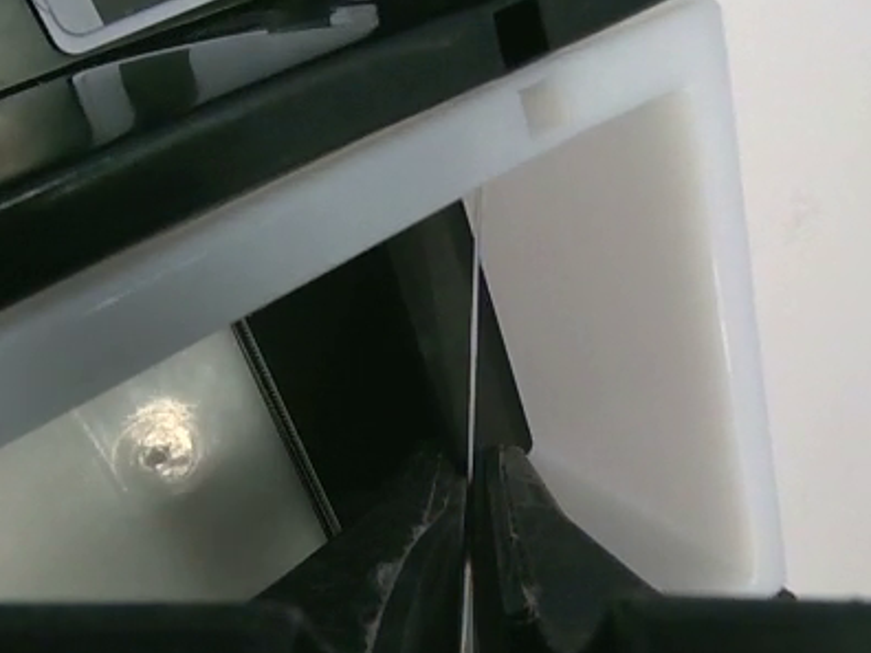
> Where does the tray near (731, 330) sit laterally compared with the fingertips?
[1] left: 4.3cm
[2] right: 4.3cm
[2]
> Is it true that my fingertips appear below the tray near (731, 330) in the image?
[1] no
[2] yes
[2]
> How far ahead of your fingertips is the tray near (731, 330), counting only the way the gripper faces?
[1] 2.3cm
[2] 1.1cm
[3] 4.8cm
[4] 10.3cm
[2]
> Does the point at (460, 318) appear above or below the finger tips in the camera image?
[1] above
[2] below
[1]
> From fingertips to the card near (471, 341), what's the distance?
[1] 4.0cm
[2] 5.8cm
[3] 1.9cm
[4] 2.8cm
[1]
